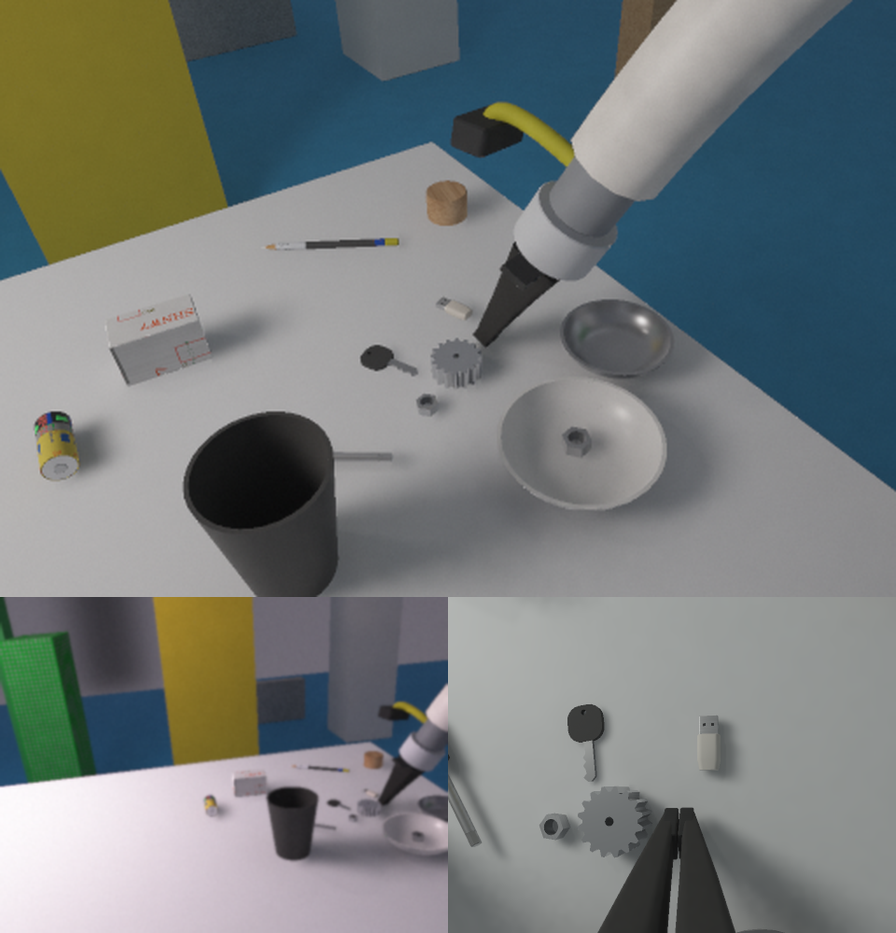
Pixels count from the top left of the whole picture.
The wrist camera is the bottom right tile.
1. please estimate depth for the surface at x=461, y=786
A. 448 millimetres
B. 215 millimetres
B
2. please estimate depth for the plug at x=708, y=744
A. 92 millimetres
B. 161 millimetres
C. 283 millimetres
B
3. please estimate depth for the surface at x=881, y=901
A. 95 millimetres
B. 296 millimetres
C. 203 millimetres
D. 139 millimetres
D
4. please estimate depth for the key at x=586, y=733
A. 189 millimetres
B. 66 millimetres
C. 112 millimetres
A
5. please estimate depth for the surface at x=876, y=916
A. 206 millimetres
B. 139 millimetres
B
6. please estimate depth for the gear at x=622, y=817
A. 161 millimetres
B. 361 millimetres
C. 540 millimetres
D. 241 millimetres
A
